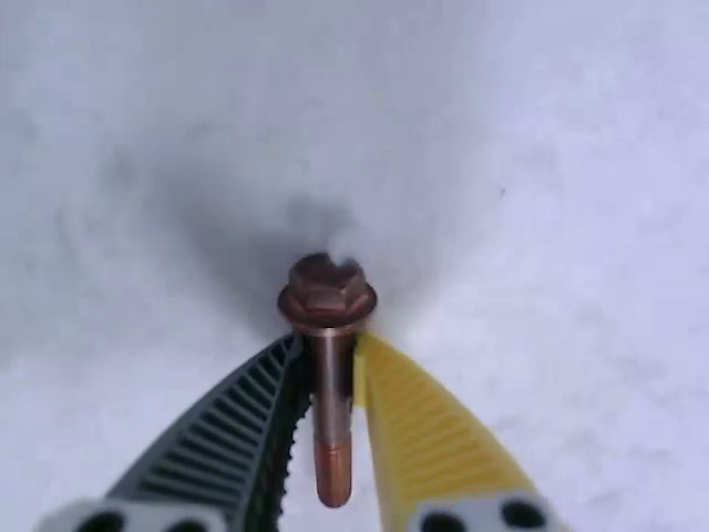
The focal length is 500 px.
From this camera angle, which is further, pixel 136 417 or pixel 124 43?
pixel 136 417

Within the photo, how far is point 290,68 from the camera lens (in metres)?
0.091

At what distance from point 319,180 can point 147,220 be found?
0.121 ft

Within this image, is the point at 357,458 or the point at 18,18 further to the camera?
the point at 357,458

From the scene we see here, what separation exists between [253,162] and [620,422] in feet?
0.369

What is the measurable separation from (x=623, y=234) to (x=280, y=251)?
73 mm

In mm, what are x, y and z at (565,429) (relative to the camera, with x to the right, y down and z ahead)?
(57, 44, 132)

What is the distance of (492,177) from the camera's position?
102 mm

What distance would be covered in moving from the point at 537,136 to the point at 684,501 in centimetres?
11.7

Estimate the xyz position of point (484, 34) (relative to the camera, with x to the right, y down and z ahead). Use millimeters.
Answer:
(25, -40, 89)

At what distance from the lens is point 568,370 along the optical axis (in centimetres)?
12.3

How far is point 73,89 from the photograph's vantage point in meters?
0.093

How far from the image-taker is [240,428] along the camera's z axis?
0.092 metres

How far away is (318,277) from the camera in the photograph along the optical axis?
0.106 meters

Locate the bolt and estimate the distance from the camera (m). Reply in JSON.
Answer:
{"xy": [330, 388], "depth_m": 0.115}

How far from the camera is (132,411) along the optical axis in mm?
130

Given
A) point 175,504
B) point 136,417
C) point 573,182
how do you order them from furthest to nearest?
point 136,417 → point 573,182 → point 175,504

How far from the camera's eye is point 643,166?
0.325ft
